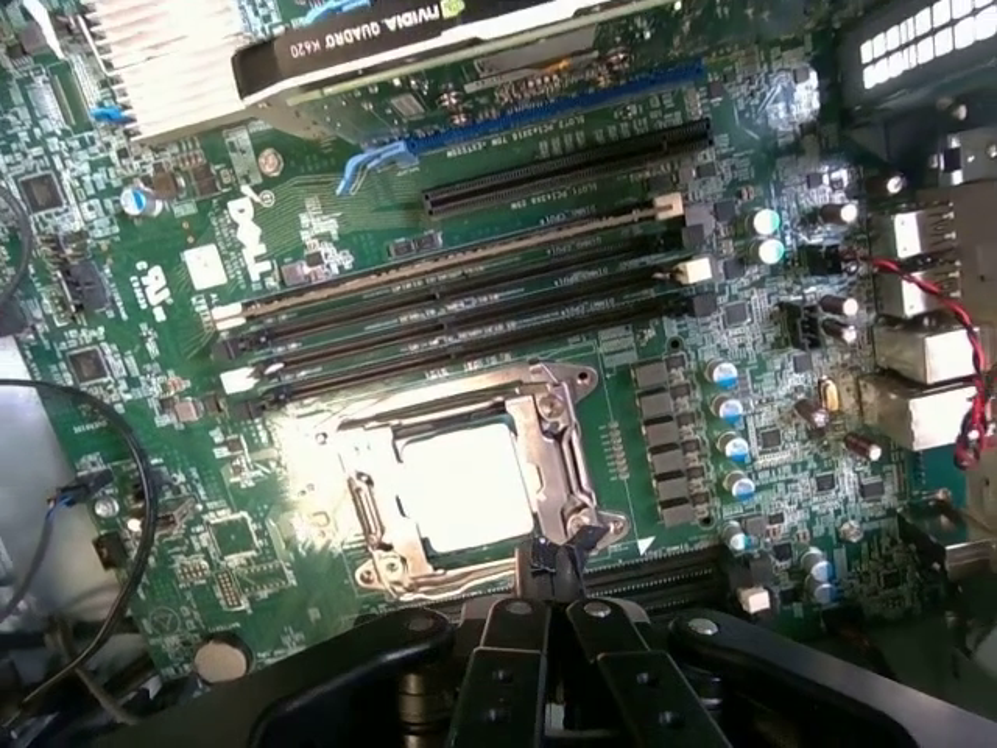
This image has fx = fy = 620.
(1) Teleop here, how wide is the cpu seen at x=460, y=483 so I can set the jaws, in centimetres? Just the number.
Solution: 4.3
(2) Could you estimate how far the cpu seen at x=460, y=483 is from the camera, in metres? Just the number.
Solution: 0.211
